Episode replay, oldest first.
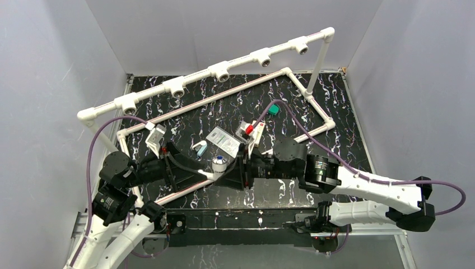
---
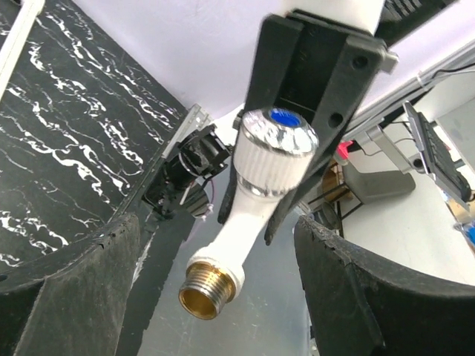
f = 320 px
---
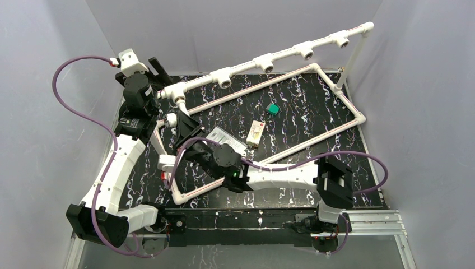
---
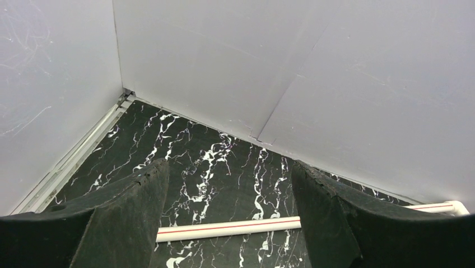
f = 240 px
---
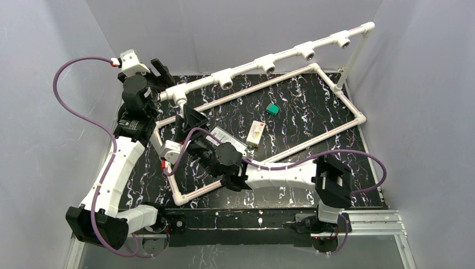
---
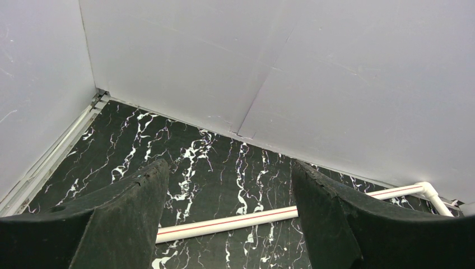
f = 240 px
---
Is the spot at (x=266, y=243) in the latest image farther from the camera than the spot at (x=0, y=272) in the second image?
Yes
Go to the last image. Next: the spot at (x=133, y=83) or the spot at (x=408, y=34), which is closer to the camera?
spot at (x=408, y=34)
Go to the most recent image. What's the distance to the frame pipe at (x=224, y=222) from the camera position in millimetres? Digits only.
484
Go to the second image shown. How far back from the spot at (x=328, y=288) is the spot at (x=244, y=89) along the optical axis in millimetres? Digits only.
723
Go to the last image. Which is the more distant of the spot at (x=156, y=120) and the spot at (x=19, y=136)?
spot at (x=156, y=120)
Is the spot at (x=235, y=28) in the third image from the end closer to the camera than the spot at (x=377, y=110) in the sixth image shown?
Yes
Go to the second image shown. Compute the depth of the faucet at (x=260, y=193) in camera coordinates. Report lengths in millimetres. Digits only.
159
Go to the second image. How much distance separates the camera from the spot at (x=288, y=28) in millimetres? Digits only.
177
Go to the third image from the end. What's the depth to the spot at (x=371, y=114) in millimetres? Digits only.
533
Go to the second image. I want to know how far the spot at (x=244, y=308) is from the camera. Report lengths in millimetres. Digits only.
619
